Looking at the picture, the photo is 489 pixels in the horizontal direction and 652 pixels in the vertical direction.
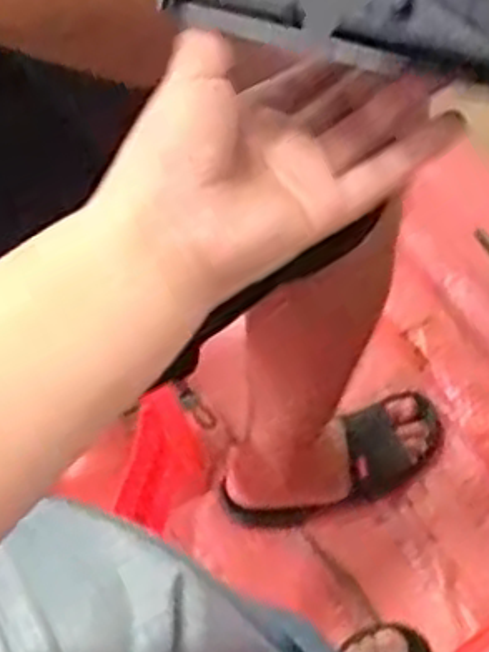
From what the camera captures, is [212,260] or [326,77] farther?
[326,77]

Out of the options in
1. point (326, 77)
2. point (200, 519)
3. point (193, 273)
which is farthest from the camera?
point (200, 519)

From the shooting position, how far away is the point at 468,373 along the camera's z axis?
3.727 feet

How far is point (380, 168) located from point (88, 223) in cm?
11.2

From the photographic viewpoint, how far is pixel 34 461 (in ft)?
1.047

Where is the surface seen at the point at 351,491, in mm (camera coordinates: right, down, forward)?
(120, 182, 1106)

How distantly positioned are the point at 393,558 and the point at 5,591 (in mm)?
636

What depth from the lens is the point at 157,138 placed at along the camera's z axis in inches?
13.50

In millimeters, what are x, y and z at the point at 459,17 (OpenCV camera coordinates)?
(86, -124, 384)

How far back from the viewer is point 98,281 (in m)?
0.328

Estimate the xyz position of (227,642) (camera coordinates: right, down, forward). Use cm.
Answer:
(-0.9, 17.9, 57.9)

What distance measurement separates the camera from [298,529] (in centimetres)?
110.1

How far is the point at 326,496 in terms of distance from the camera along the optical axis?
1087 mm

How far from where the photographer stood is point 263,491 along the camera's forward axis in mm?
1074

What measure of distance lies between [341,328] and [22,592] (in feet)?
1.499

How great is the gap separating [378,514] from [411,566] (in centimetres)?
7.3

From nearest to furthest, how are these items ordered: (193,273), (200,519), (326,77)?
(193,273) → (326,77) → (200,519)

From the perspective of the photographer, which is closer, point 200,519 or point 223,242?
point 223,242

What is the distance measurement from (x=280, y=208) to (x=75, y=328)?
8.3cm

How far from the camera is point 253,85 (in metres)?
0.408

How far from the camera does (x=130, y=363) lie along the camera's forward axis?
1.096 feet

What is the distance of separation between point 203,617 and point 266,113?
30.3 centimetres
